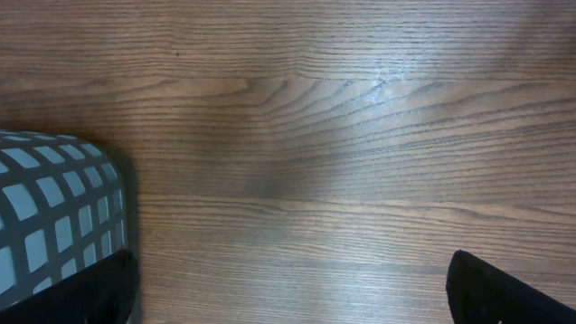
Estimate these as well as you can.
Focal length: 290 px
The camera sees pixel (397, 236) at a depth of 310 millimetres.
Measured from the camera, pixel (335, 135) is 294 millimetres away.
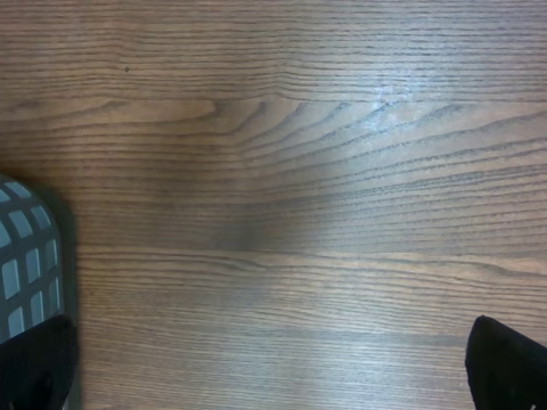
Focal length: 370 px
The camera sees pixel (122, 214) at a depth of 313 millimetres.
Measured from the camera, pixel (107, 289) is 328 millimetres away.
